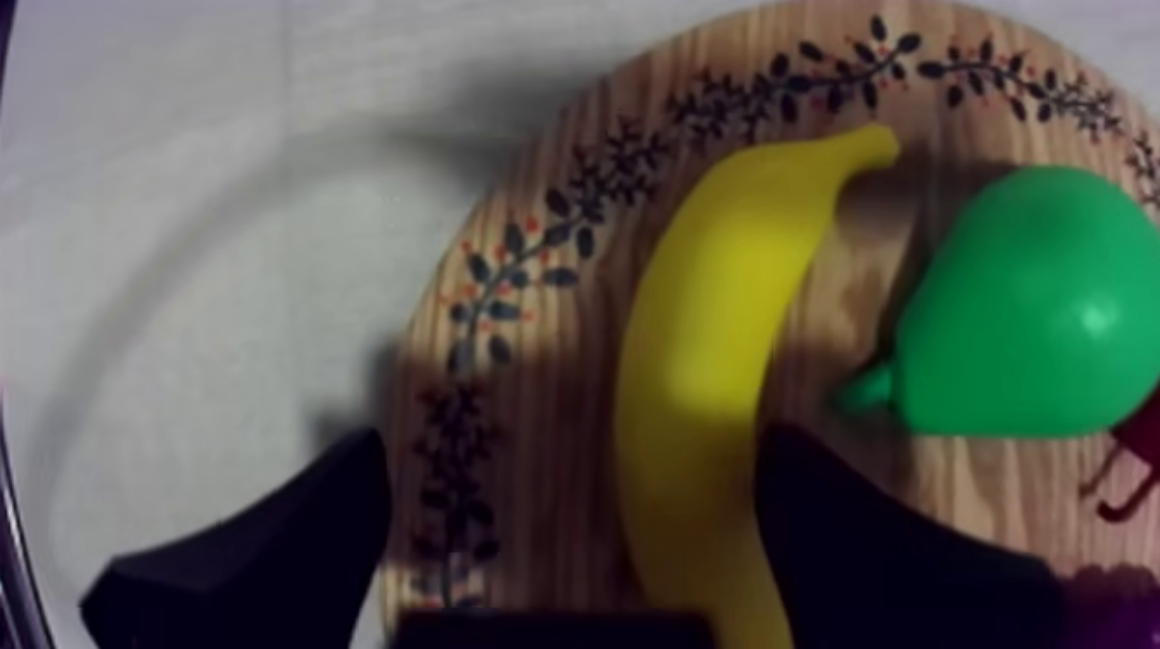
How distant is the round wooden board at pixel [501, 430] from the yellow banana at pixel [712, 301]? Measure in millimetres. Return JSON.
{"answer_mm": 61}
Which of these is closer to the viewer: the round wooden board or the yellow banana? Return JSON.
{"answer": "yellow banana"}
